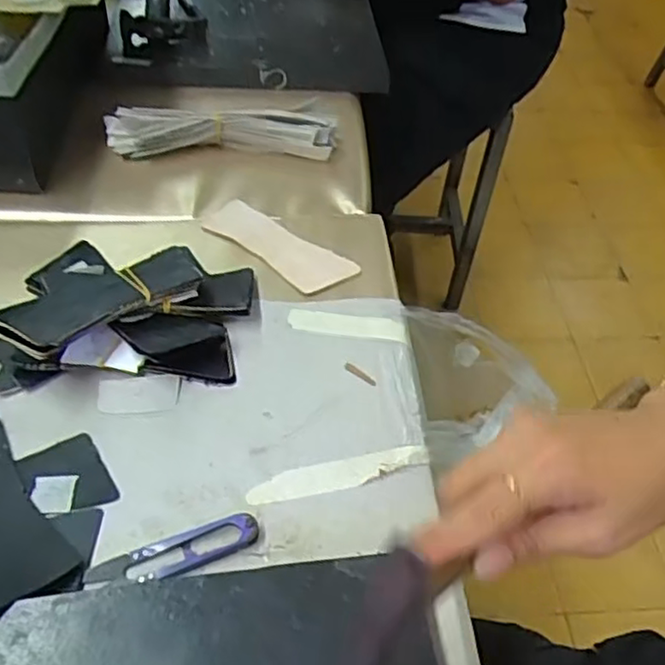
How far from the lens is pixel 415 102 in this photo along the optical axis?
1109 millimetres

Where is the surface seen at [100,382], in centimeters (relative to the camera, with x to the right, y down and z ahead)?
(-15.2, 3.3, 44.8)

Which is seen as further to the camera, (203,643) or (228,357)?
(228,357)

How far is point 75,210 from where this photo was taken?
580mm

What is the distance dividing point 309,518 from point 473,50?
0.897 metres

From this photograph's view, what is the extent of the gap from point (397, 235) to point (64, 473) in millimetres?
1217

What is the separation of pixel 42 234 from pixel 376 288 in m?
0.274

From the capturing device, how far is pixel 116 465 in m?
0.412

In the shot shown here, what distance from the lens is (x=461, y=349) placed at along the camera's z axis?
1.910 ft

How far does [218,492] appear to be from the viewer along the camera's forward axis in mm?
407

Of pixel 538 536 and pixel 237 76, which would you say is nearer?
pixel 538 536

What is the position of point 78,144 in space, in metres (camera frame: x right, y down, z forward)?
(-0.232, -0.172, 0.626)

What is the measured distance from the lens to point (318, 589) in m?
0.349

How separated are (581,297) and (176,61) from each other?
1.196 meters

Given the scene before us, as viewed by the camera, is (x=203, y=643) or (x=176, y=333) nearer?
(x=203, y=643)

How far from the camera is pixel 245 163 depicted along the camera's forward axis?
0.640 m

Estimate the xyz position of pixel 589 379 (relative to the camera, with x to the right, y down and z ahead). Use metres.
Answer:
(0.586, 0.106, 1.565)

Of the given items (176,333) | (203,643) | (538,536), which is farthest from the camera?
(176,333)

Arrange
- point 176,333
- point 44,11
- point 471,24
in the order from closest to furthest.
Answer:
point 176,333
point 44,11
point 471,24

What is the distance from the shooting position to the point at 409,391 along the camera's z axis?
46.3cm

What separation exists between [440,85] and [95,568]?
37.12 inches

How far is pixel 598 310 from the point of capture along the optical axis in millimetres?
1594

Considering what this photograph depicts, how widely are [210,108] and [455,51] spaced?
0.516 m
